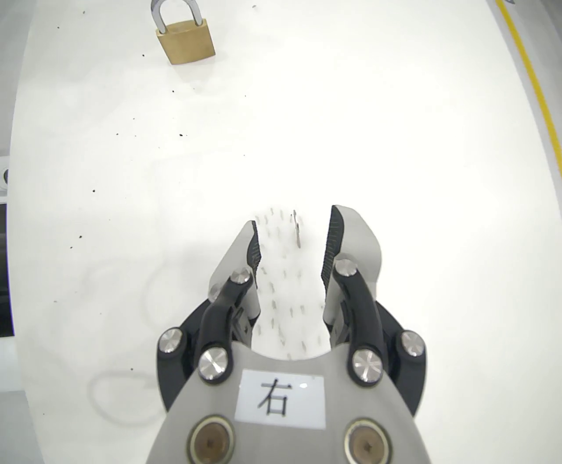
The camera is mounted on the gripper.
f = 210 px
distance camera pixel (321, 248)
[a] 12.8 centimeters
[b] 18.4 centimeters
b
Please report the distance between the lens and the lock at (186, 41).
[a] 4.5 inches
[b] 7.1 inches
b
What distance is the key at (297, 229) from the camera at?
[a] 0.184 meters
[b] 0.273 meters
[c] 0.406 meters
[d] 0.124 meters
a
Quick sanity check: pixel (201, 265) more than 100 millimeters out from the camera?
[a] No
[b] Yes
b
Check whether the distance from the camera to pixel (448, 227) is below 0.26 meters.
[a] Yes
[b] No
a
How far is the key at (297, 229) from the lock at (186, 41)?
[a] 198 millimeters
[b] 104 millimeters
a
